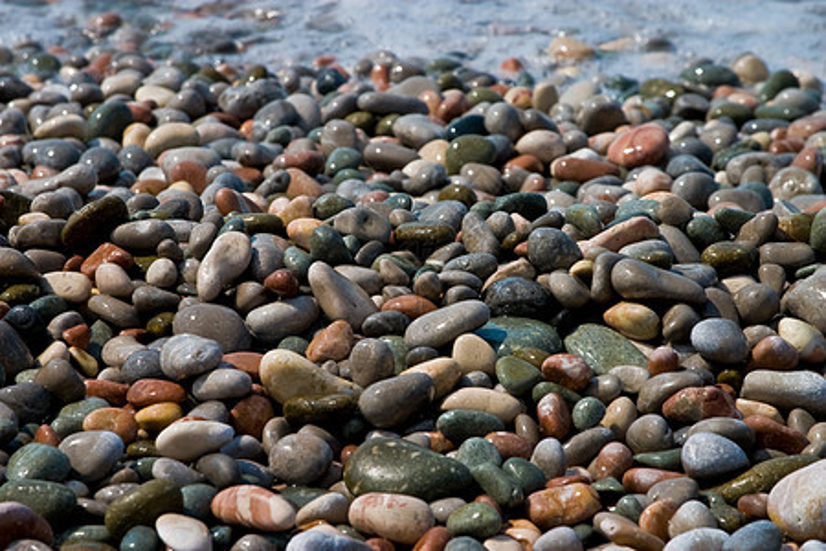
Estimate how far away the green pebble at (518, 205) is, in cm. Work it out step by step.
Endpoints: (494, 205), (547, 205)
Actual size ≈ 23.7 cm
Apparent size = 547 − 494 = 53 px
Focal length ≈ 960 px
Distance from the camera = focal length × actual size ÷ apparent size = 960 × 23.7 ÷ 53 = 429.3 cm
